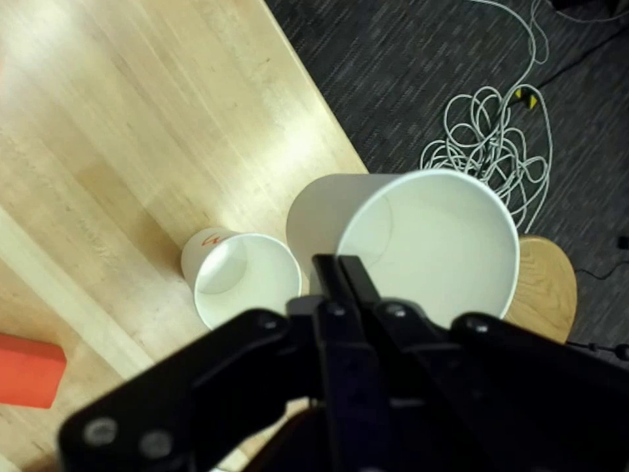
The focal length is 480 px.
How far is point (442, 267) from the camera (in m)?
0.22
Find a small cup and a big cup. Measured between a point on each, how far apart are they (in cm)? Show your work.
Small cup: at (249, 279), depth ≈ 39.7 cm
Big cup: at (430, 236), depth ≈ 22.9 cm
Difference in the image plane ≈ 9.5 cm
Depth difference = 39.7 − 22.9 = 16.8 cm
Straight-line distance = √(difference in the image plane² + depth difference²) = √(9.5² + 16.8²) = 19.3 cm
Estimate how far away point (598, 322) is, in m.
2.26
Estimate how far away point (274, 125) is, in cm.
40.8
